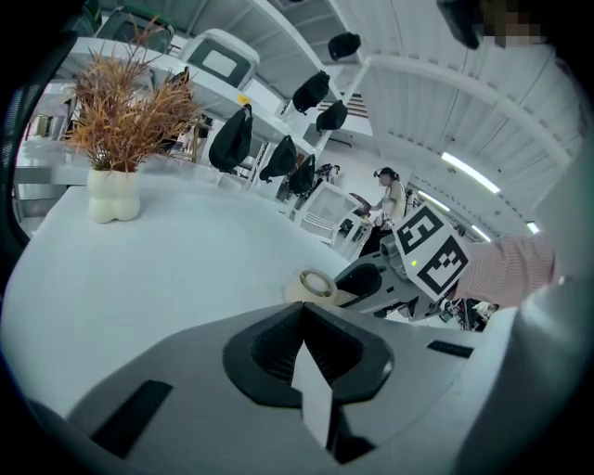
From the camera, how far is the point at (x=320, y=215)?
Close to 1.20 m.
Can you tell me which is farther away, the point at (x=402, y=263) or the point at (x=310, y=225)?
I think the point at (x=310, y=225).
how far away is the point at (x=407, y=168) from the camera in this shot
3.14 m or so.
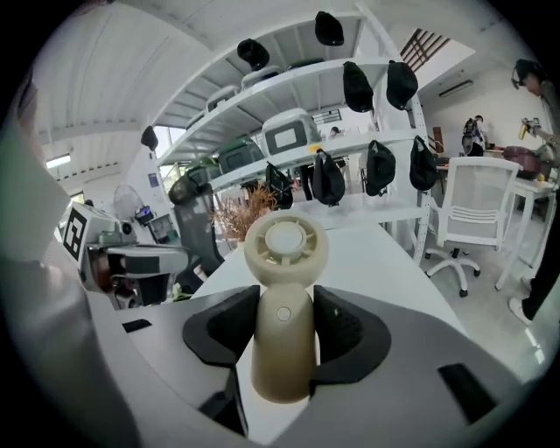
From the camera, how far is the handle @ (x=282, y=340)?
Close to 0.07 m.
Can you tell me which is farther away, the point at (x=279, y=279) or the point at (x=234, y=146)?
I think the point at (x=234, y=146).
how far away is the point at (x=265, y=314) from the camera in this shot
0.08 m or so.
